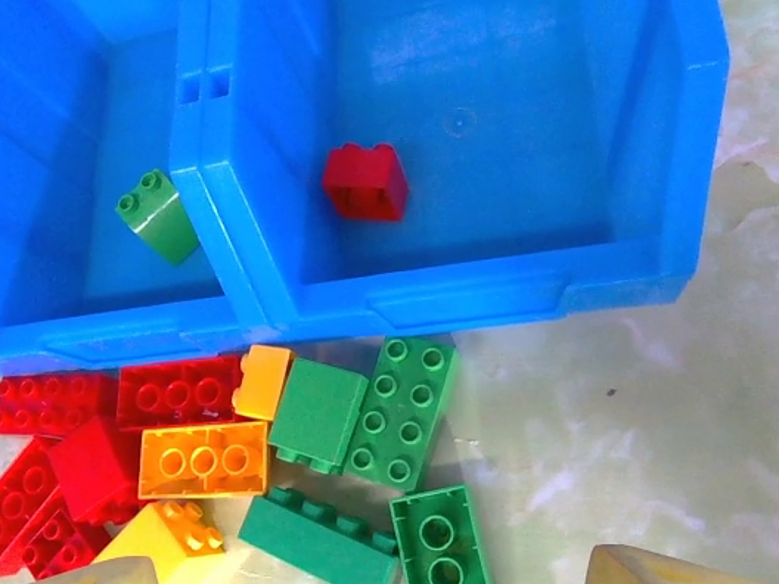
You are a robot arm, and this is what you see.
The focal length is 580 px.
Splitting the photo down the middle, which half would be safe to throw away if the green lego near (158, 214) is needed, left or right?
right

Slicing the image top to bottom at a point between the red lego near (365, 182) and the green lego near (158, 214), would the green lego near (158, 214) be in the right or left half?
left

